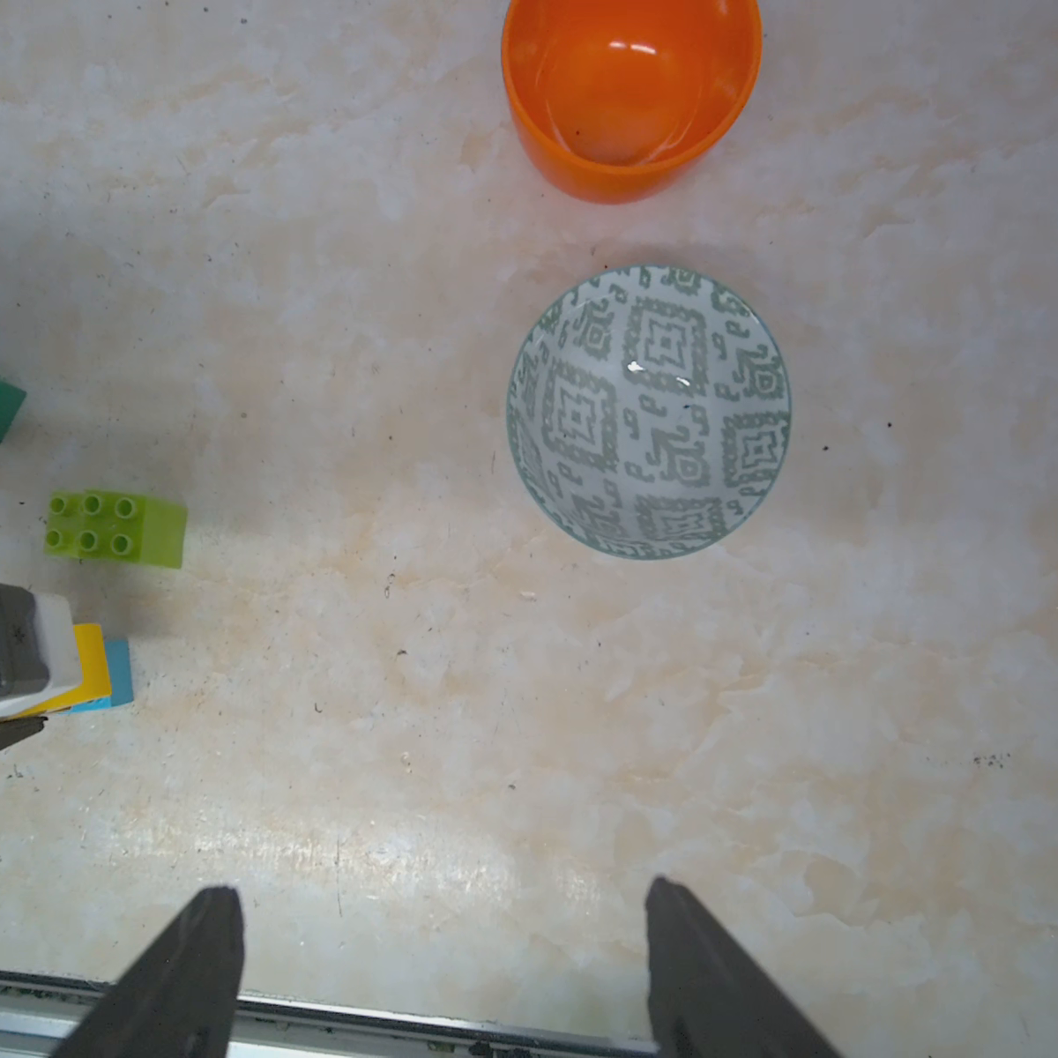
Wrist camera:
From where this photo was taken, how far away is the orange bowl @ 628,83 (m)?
0.285 metres
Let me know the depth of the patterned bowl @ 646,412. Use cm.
28.1 centimetres
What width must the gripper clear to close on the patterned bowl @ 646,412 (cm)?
11.4 centimetres
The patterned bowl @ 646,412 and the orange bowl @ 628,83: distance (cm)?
14.8 centimetres
